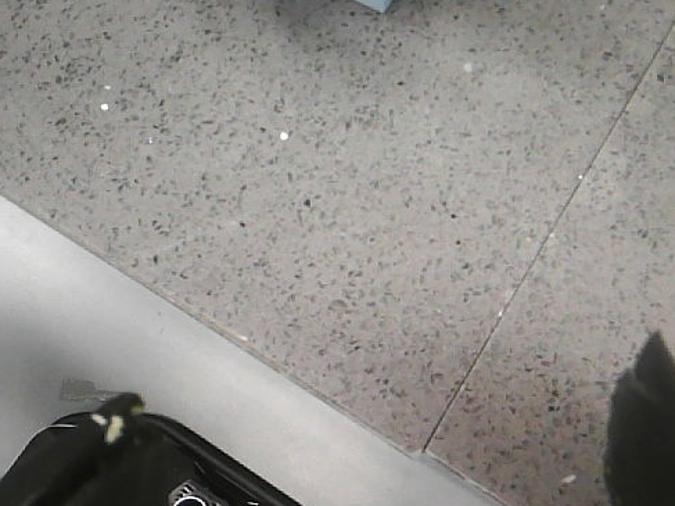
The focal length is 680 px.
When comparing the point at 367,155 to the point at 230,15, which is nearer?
the point at 367,155

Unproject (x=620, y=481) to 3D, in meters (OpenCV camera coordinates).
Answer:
(0.041, 0.033, 0.097)

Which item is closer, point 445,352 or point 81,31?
point 445,352

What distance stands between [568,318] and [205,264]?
13.6 centimetres

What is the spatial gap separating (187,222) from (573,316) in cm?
14.8

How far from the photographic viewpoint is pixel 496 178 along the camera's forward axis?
262 mm

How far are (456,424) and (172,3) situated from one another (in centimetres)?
20.5

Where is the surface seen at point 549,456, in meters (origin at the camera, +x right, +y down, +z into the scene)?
(0.073, 0.070, 0.234)

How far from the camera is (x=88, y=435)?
86 millimetres

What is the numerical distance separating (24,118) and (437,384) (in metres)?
0.193

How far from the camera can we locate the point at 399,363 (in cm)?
24.5

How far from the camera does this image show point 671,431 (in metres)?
0.086

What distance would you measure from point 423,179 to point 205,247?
87 mm

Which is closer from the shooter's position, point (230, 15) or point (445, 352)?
point (445, 352)

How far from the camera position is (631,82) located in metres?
0.269

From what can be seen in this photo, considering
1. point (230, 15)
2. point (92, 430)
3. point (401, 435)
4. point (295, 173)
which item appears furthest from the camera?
point (230, 15)

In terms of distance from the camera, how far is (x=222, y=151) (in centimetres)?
27.2

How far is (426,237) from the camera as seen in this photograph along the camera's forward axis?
10.12 inches

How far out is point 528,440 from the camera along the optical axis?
0.235 metres

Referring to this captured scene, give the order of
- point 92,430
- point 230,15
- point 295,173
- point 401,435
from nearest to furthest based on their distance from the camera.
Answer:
1. point 92,430
2. point 401,435
3. point 295,173
4. point 230,15

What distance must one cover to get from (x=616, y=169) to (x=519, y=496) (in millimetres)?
127

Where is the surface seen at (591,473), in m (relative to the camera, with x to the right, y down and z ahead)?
(0.087, 0.075, 0.231)

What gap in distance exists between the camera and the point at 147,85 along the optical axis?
0.281 metres
